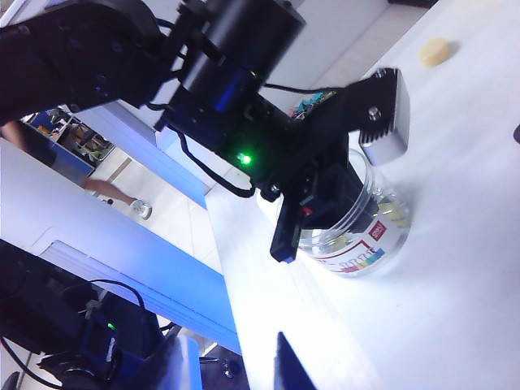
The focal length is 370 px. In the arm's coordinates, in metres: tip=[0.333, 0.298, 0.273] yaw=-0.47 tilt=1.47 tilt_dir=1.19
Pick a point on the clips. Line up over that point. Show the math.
Clips: at (389, 214)
Where the gripper would land: below the picture
Offset right in the picture ≈ 0.012 m
Offset up in the picture ≈ 0.173 m
Picture right, in the arm's axes = (cos(yaw), sin(yaw)) = (cos(-0.47), sin(-0.47)) = (0.892, -0.453)
Picture up, in the arm's axes = (-sin(yaw), cos(yaw)) = (0.453, 0.892)
Move = offset right * picture right + offset up * picture up = 0.012 * (0.892, -0.453) + 0.173 * (0.453, 0.892) = (0.089, 0.149) m
New position = tip + move = (0.333, 0.298) + (0.089, 0.149) = (0.422, 0.447) m
Length of the move = sqrt(0.089^2 + 0.149^2) = 0.174 m
Lined up before the move (within 0.02 m)? 0.174 >= 0.02, so no
